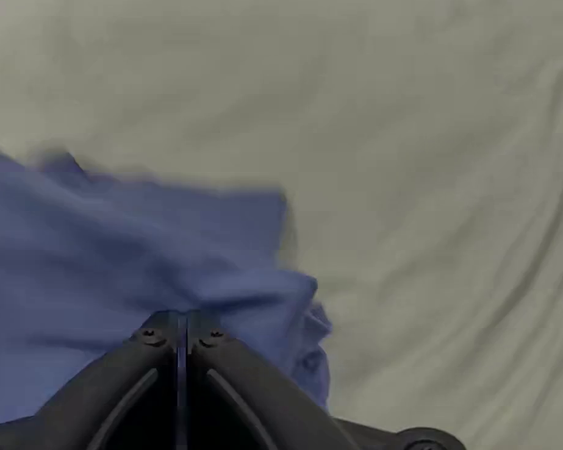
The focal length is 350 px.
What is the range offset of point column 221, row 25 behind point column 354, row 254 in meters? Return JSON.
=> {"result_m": 0.111}
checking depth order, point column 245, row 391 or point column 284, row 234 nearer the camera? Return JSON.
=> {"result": "point column 245, row 391"}
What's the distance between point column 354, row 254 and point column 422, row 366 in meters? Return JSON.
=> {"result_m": 0.063}
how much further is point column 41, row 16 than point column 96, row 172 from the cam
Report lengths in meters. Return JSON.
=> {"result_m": 0.171}
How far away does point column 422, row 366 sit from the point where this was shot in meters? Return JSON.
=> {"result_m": 0.144}
